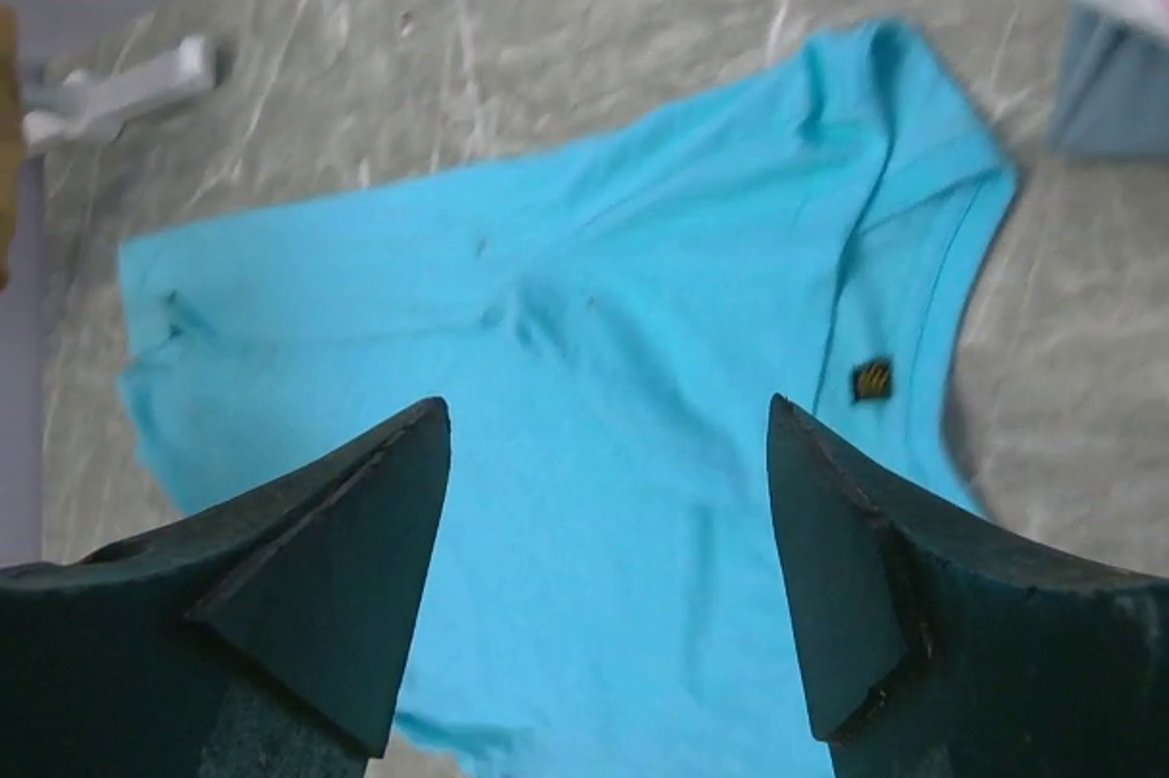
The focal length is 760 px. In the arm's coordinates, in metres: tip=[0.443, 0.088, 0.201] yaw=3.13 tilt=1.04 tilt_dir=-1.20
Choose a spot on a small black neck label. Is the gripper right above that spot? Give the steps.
Small black neck label: at (871, 376)
Going straight down, the gripper lands at: (868, 391)
Error right in the image ~ 0.001 m
Error up in the image ~ 0.005 m
Image right, in the arm's axes = (cos(yaw), sin(yaw)) = (cos(3.13), sin(3.13)) = (-1.000, 0.012)
Image up, in the arm's axes = (-sin(yaw), cos(yaw)) = (-0.012, -1.000)
Move = error right * image right + error up * image up = 0.001 * (-1.000, 0.012) + 0.005 * (-0.012, -1.000) = (-0.001, -0.005) m
New position = tip + move = (0.443, 0.088) + (-0.001, -0.005) = (0.442, 0.083) m
Length of the move = sqrt((-0.001)**2 + (-0.005)**2) = 0.005 m
Lined up (within 0.02 m)? 0.005 < 0.02, so yes
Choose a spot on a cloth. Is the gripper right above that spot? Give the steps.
Cloth: at (609, 299)
Going straight down, the gripper lands at: (868, 391)
Error right in the image ~ -0.125 m
Error up in the image ~ 0.043 m
Image right, in the arm's axes = (cos(yaw), sin(yaw)) = (cos(3.13), sin(3.13)) = (-1.000, 0.012)
Image up, in the arm's axes = (-sin(yaw), cos(yaw)) = (-0.012, -1.000)
Move = error right * image right + error up * image up = -0.125 * (-1.000, 0.012) + 0.043 * (-0.012, -1.000) = (0.124, -0.044) m
New position = tip + move = (0.443, 0.088) + (0.124, -0.044) = (0.567, 0.044) m
Length of the move = sqrt(0.124**2 + (-0.044)**2) = 0.132 m
Lined up (within 0.02 m)? 0.132 >= 0.02, so no
